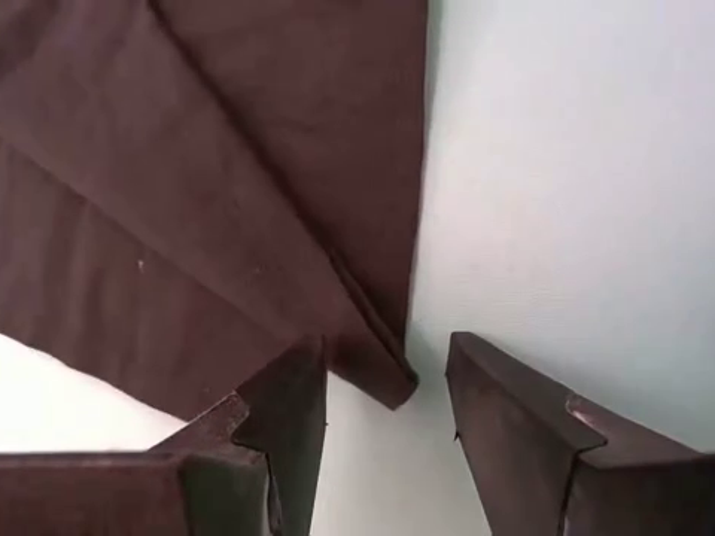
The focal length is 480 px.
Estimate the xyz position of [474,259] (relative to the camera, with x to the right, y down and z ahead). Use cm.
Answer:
(2.7, -0.2, 11.1)

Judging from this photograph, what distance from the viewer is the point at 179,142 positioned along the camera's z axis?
151 millimetres

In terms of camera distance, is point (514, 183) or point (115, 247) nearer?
point (514, 183)

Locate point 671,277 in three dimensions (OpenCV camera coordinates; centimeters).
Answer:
(6.0, 0.2, 9.3)

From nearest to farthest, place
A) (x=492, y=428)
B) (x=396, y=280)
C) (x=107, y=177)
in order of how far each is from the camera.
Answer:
(x=492, y=428) < (x=396, y=280) < (x=107, y=177)

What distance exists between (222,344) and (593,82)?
11.4 centimetres

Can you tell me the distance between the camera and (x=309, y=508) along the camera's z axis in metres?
0.085

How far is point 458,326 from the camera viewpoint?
0.112 metres

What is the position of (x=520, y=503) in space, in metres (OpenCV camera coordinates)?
(0.025, 0.036, 0.073)

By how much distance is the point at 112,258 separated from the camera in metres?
0.165

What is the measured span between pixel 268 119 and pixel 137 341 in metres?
0.083

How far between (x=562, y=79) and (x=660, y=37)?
0.061 feet

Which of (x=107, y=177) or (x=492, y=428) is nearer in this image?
(x=492, y=428)

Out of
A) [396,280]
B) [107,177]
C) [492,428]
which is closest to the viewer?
[492,428]

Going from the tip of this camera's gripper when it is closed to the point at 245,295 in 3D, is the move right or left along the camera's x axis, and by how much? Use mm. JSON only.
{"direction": "left", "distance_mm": 38}

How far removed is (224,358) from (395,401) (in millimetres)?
54

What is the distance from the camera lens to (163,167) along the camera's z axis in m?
0.153

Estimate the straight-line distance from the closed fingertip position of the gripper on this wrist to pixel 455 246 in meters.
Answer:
0.030

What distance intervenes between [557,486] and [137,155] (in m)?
0.153

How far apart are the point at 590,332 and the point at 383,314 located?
0.149 ft

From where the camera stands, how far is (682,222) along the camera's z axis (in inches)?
3.66

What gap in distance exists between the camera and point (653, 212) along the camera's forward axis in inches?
3.76

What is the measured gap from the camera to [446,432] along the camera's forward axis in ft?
0.366

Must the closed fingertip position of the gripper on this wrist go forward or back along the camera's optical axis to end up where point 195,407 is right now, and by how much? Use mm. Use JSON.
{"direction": "forward", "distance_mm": 33}

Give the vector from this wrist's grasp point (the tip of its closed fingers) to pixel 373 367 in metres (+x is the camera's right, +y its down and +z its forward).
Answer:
(-0.003, 0.004, 0.007)

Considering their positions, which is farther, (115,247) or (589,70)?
(115,247)

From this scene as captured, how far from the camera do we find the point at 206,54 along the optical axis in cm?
15.1
